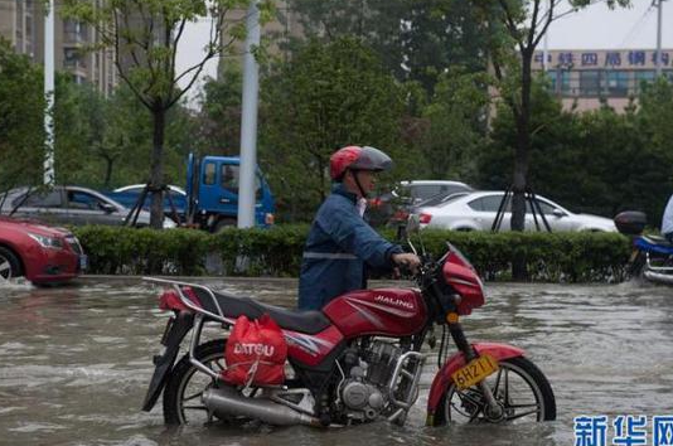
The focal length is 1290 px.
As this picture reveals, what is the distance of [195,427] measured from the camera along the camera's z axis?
7589 mm

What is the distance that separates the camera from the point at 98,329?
1278cm

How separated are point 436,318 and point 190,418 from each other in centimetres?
161

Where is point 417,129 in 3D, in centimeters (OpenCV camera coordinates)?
(259, -300, 4136)

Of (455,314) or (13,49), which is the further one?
(13,49)

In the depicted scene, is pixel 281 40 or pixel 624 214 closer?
pixel 624 214

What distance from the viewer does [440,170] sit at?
43.0 metres

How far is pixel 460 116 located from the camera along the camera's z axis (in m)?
42.3

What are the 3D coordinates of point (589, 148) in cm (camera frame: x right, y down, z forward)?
(770, -229, 3956)

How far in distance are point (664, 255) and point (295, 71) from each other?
7407 mm

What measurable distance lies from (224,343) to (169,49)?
47.1 ft

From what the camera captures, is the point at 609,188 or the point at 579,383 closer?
the point at 579,383

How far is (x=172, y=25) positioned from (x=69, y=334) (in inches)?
388

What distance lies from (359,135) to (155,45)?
370 centimetres

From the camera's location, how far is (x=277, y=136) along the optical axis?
2235cm

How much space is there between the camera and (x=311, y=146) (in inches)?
863

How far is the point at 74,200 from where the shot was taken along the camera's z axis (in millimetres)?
29859

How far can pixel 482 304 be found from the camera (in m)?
7.39

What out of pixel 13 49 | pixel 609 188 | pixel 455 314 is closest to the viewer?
pixel 455 314

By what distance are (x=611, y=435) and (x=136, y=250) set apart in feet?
41.5

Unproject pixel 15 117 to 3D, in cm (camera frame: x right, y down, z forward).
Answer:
(-528, -173, 2128)

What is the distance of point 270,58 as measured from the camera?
23264 millimetres

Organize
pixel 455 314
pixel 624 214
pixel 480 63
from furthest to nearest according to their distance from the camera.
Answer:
1. pixel 480 63
2. pixel 624 214
3. pixel 455 314
